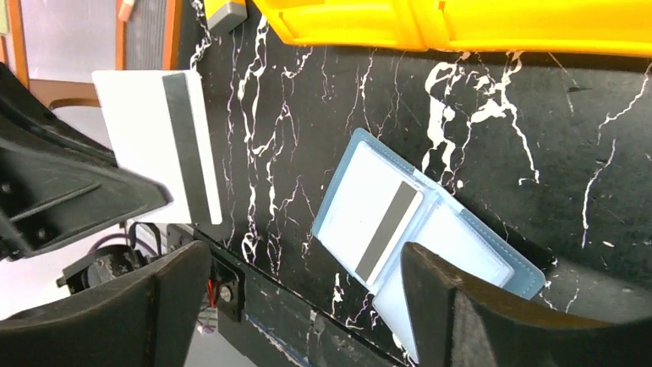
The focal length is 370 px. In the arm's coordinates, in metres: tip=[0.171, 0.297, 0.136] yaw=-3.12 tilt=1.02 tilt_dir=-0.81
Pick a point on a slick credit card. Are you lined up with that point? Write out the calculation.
Slick credit card: pixel (135, 128)
Where the gripper would land if it went straight down: (441, 211)
Error right in the image ≈ -0.097 m
Error up in the image ≈ 0.050 m
Image right, in the arm's axes = (cos(yaw), sin(yaw)) = (cos(-3.12), sin(-3.12)) = (-1.000, -0.022)
Image up, in the arm's axes = (-sin(yaw), cos(yaw)) = (0.022, -1.000)
Move = error right × image right + error up × image up = -0.097 × (-1.000, -0.022) + 0.050 × (0.022, -1.000) = (0.098, -0.048) m
Target = tip + move = (0.171, 0.297) + (0.098, -0.048) = (0.269, 0.249) m
Distance to move = √(0.098² + (-0.048)²) = 0.109 m
Lined up (within 0.02 m)? 0.109 ≥ 0.02, so no
